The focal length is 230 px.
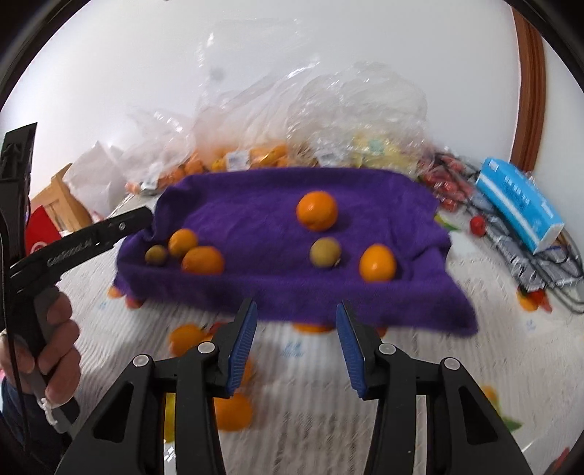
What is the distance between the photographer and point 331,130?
28.8 cm

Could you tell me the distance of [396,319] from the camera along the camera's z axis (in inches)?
6.28

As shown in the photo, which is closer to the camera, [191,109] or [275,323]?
[275,323]

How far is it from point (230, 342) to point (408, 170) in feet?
0.98

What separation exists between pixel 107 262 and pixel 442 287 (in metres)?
0.42

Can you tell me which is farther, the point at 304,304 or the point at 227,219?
the point at 227,219

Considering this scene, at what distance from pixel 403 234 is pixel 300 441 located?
21.4cm

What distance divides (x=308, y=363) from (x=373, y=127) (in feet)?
0.94

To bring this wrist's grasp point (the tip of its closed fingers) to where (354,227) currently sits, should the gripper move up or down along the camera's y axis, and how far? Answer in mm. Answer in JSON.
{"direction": "up", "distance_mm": 61}

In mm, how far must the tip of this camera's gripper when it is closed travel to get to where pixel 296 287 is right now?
33

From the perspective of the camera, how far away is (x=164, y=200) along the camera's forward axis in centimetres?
27.6

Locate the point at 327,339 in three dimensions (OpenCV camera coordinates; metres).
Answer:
(0.025, 0.072, 0.166)

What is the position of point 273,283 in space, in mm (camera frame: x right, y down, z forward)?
(-16, 26, 164)

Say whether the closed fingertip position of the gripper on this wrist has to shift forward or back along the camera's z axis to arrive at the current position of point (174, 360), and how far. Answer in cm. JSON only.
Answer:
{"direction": "back", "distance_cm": 5.8}

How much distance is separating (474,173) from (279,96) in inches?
14.56

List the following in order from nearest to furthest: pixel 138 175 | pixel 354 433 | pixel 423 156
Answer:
pixel 354 433
pixel 423 156
pixel 138 175

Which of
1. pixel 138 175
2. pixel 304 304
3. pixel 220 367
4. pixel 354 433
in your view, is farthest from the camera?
pixel 138 175

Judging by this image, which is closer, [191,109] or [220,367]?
[220,367]

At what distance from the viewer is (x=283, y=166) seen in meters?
0.37

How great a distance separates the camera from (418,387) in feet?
0.20

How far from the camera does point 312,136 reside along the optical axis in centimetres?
30.5

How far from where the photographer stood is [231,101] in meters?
0.26

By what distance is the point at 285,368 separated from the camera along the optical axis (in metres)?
0.15

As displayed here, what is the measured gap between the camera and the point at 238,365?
0.245 feet

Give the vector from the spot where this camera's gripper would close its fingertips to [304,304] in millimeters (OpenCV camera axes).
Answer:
(5, 6, 38)

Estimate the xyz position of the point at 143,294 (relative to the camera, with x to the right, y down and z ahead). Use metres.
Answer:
(-0.163, 0.049, 0.196)

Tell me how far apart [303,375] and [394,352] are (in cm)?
9.7
